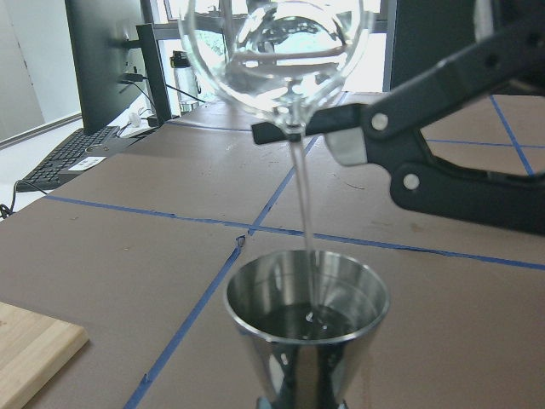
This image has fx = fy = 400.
depth at point x=444, y=331: 383 millimetres
sensor-to-point x=238, y=186 distance: 689 millimetres
nearer to lens (point x=148, y=147 / point x=335, y=347): point x=335, y=347
real distance point x=444, y=331 to point x=262, y=229: 270 millimetres
